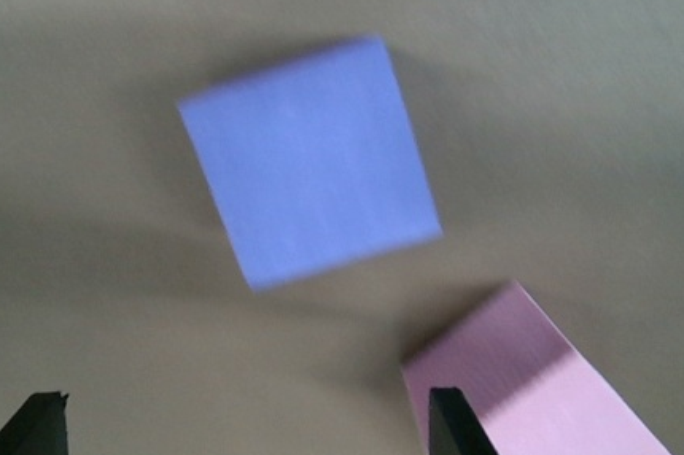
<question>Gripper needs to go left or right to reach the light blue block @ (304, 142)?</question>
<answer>right</answer>
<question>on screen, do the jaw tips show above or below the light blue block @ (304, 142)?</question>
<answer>below</answer>
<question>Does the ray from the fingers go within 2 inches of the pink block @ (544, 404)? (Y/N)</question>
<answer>N</answer>
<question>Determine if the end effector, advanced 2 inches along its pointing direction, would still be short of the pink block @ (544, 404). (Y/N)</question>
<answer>N</answer>
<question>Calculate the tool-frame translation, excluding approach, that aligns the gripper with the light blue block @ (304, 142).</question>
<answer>0.6 inches to the right; 2.7 inches up</answer>
